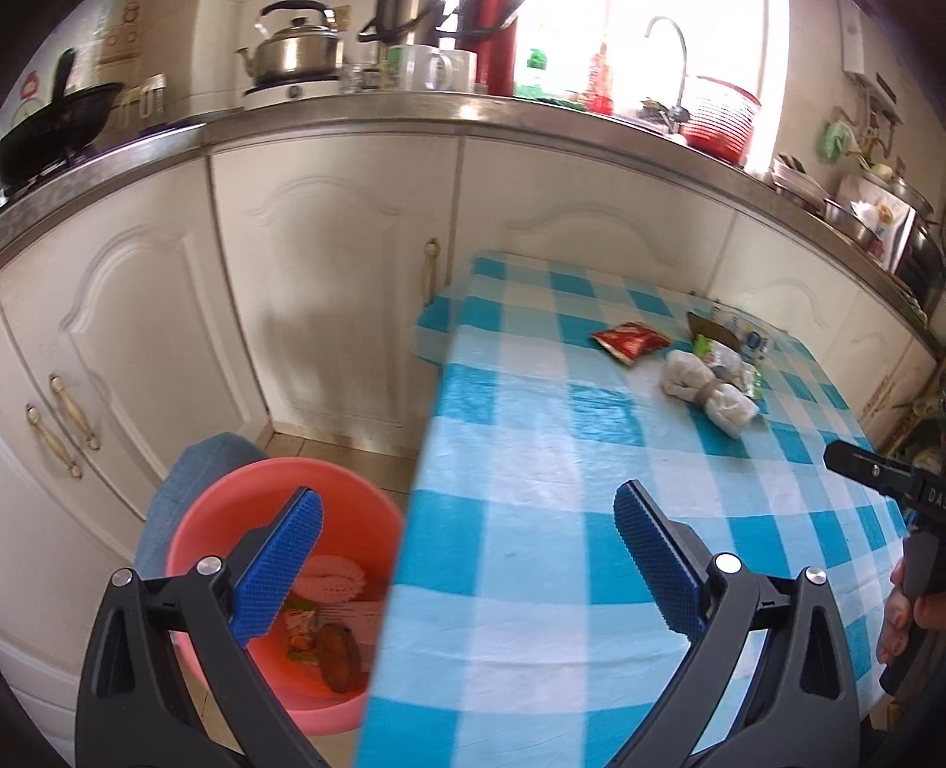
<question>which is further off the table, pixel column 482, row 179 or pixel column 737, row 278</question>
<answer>pixel column 482, row 179</answer>
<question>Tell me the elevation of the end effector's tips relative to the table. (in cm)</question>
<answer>6.2</answer>
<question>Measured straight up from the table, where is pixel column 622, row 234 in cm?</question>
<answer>6.2</answer>
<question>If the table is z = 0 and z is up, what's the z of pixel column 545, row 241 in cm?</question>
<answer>2.5</answer>
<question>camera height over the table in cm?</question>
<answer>17.4</answer>
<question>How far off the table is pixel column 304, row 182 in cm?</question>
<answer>8.3</answer>
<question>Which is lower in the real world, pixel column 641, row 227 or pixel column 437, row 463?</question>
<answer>pixel column 437, row 463</answer>
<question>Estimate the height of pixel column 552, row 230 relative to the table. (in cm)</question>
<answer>4.3</answer>
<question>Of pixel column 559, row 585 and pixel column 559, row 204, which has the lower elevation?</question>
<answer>pixel column 559, row 585</answer>
